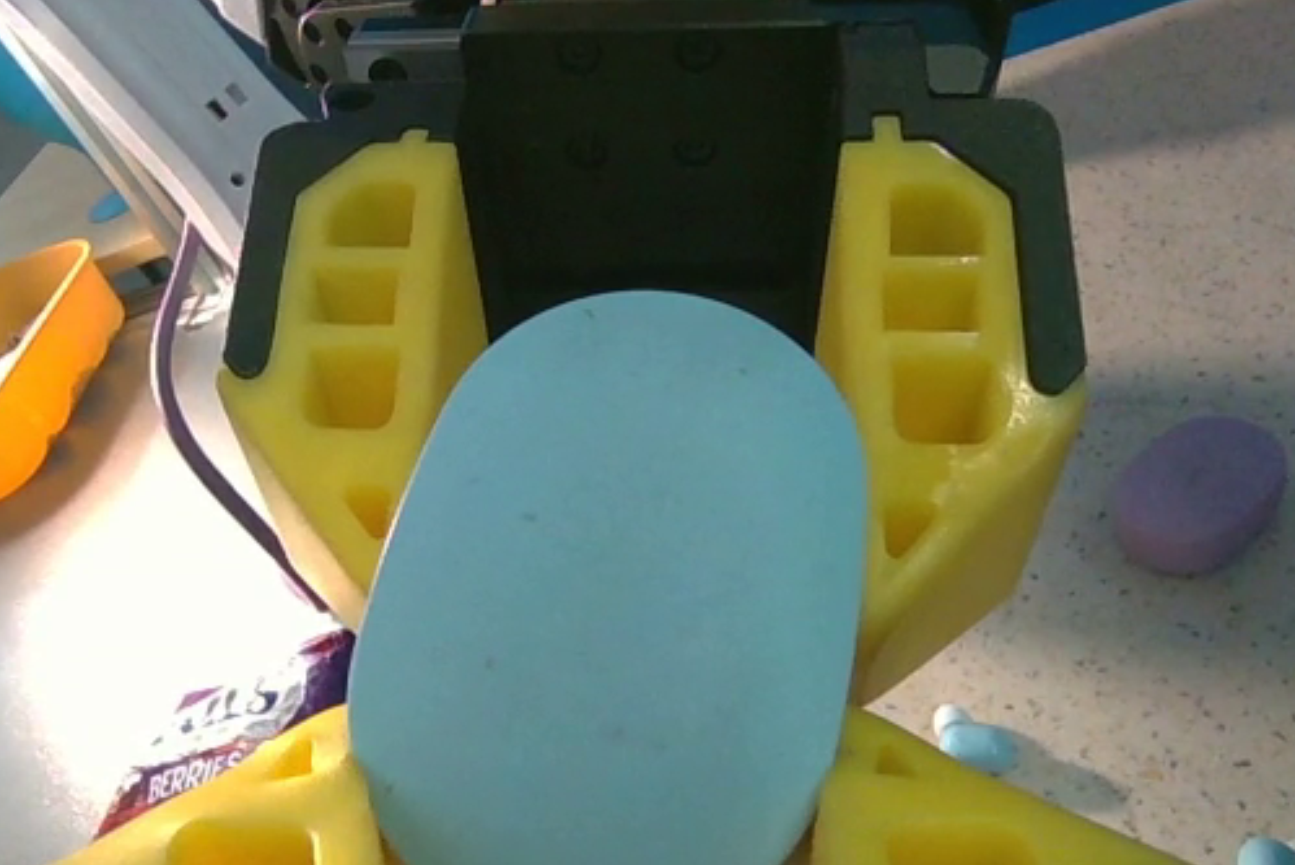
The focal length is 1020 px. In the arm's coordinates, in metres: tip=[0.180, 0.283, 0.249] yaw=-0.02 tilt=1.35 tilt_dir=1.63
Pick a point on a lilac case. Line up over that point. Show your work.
Lilac case: at (1197, 492)
Going straight down, the gripper lands at: (605, 780)
Gap right in the image ~ 0.135 m
Gap up in the image ~ 0.188 m
Image right, in the arm's axes = (cos(yaw), sin(yaw)) = (cos(-0.02), sin(-0.02)) = (1.000, -0.020)
Image up, in the arm's axes = (-sin(yaw), cos(yaw)) = (0.020, 1.000)
Move = gap right * image right + gap up * image up = 0.135 * (1.000, -0.020) + 0.188 * (0.020, 1.000) = (0.139, 0.185) m
Target = tip + move = (0.180, 0.283) + (0.139, 0.185) = (0.319, 0.468) m
Length of the move = sqrt(0.139**2 + 0.185**2) = 0.231 m
Already lined up (within 0.02 m)? 0.231 >= 0.02, so no
